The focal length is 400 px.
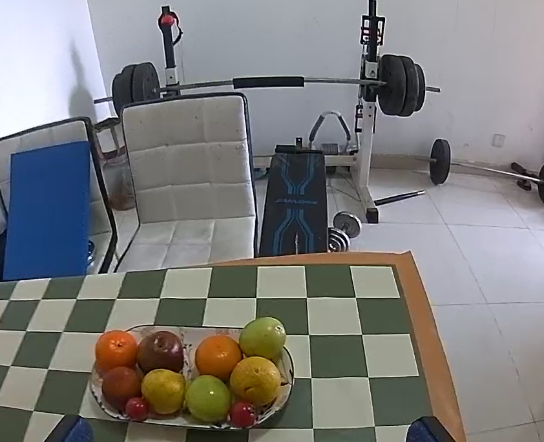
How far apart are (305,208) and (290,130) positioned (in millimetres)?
707

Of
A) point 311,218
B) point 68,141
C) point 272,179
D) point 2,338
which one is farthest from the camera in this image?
point 272,179

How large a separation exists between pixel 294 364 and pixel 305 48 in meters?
1.998

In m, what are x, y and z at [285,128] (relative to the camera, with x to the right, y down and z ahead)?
(0.082, -0.556, 2.337)

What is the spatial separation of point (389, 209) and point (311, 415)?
182.2cm

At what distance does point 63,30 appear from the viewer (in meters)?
1.638

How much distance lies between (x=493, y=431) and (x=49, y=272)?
1.550 m

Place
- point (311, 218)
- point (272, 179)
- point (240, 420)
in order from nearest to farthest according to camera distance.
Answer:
point (240, 420), point (311, 218), point (272, 179)

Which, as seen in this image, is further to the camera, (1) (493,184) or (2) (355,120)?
(1) (493,184)

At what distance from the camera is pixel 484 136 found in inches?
94.18

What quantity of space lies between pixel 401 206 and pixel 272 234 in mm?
861

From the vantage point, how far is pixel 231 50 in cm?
212.0

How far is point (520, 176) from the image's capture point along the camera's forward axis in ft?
7.759

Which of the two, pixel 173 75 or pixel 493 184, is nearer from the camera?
pixel 173 75

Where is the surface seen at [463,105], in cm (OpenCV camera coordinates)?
(121.1, -79.1, 228.2)

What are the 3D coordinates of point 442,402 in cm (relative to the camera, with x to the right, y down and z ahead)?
(23.4, 23.0, 45.9)

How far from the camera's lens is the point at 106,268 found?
3.857 ft

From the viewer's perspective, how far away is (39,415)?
1.452 feet

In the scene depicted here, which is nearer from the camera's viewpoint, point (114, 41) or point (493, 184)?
point (114, 41)

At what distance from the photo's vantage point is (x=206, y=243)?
4.031 feet

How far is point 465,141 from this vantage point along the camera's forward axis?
2427 mm

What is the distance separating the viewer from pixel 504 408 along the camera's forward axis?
1139mm

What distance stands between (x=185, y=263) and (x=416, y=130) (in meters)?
1.861
